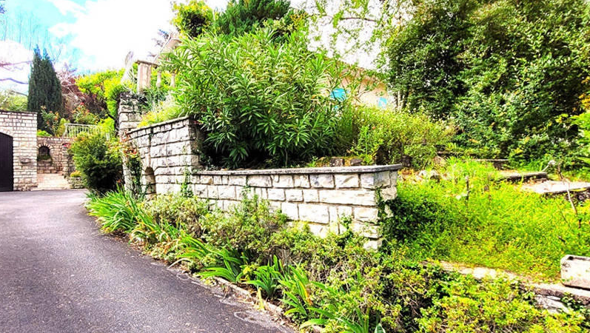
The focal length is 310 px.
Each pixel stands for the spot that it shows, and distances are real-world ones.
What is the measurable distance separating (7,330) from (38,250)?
233 centimetres

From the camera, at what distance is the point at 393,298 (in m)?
2.40

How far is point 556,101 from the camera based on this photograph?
20.3 feet

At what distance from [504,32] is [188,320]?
24.6 feet

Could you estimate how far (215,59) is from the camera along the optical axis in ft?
13.9

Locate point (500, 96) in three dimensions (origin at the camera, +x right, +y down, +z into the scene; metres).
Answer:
(3.67, -1.27, 6.32)

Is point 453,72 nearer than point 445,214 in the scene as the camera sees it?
No

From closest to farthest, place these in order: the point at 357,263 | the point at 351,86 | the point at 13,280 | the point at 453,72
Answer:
the point at 357,263
the point at 13,280
the point at 351,86
the point at 453,72

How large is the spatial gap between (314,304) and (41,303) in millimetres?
2561

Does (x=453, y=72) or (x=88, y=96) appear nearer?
(x=453, y=72)

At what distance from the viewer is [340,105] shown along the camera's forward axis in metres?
4.57

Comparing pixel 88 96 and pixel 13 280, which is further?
pixel 88 96

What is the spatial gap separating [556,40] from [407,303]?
20.4ft

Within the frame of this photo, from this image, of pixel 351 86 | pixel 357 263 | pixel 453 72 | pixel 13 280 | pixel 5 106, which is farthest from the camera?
pixel 5 106

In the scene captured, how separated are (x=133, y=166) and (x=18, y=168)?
10045 mm

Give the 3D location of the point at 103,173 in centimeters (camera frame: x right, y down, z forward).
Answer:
(-469, 17, 705)

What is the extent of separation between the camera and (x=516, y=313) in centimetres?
183

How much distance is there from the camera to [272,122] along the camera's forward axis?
391 centimetres

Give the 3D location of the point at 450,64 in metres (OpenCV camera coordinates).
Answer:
(3.30, -2.22, 7.42)

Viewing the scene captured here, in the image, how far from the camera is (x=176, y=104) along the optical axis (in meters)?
5.03

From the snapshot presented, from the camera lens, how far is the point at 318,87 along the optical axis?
4277mm

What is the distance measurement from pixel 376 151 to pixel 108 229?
15.3ft

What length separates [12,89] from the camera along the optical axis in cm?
2348
